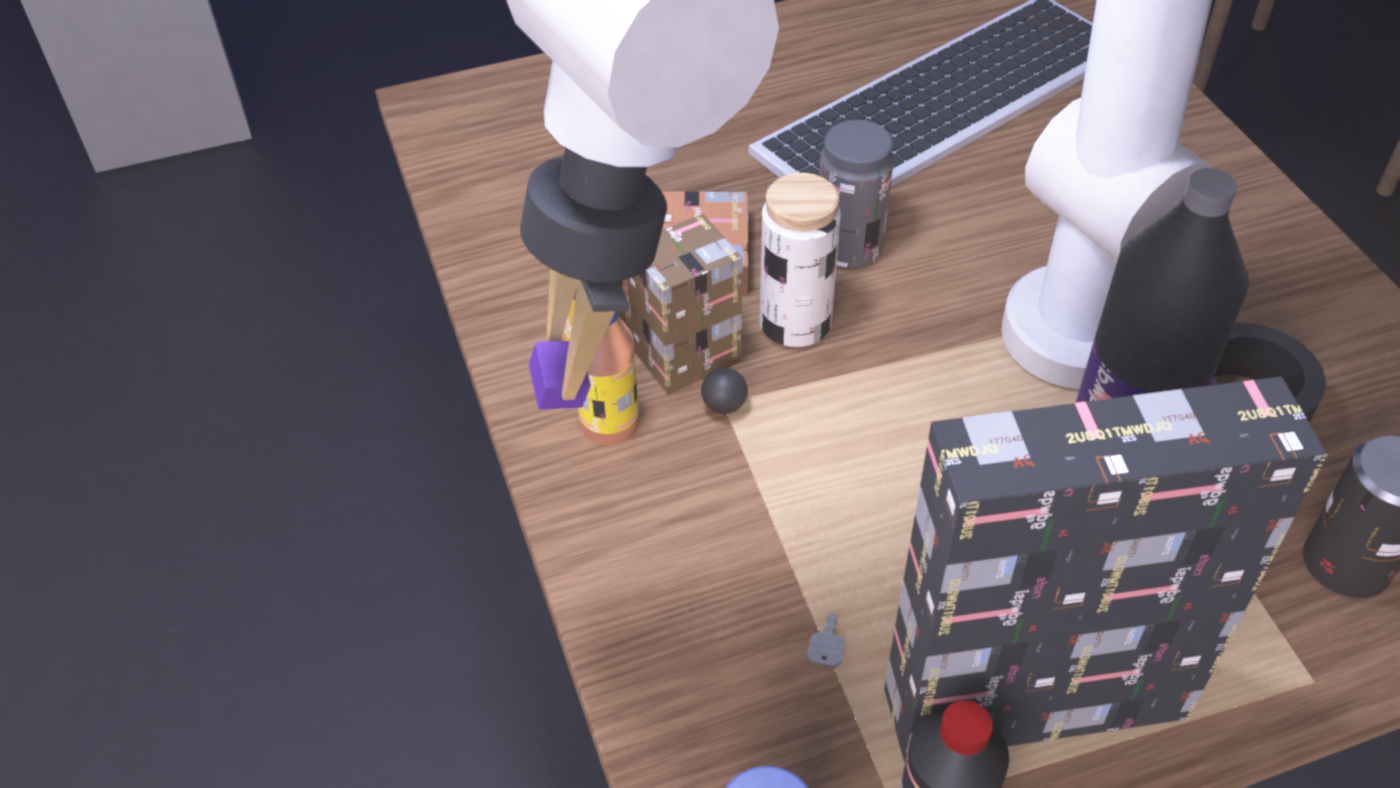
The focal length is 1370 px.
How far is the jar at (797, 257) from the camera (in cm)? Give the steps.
True span: about 15.6 cm
Edge pixels: (790, 345), (804, 173)
Span in pixels = sqrt((804 - 790)^2 + (345 - 173)^2) = 173 px
Depth = focal length * true span / span in pixels = 1370 * 15.6 / 173 = 123.5 cm
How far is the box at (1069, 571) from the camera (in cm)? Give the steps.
True span: about 22.7 cm
Edge pixels: (901, 593), (1279, 545)
Span in pixels = sqrt((1279 - 901)^2 + (593 - 545)^2) = 381 px
Depth = focal length * true span / span in pixels = 1370 * 22.7 / 381 = 81.6 cm
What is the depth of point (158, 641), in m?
1.922
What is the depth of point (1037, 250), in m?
1.303
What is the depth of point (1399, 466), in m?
0.972
